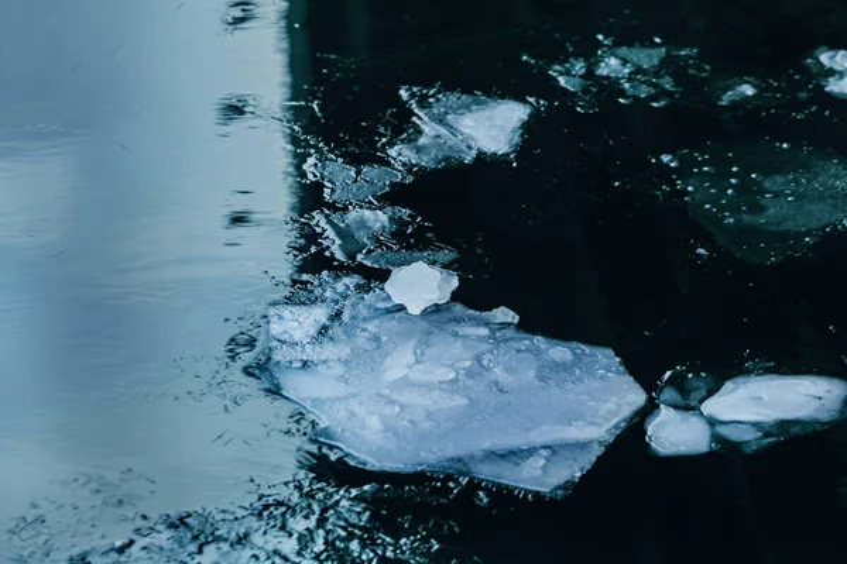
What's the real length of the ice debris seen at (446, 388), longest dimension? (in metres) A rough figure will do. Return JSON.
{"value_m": 1.0}
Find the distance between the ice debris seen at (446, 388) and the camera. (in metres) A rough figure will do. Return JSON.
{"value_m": 4.5}
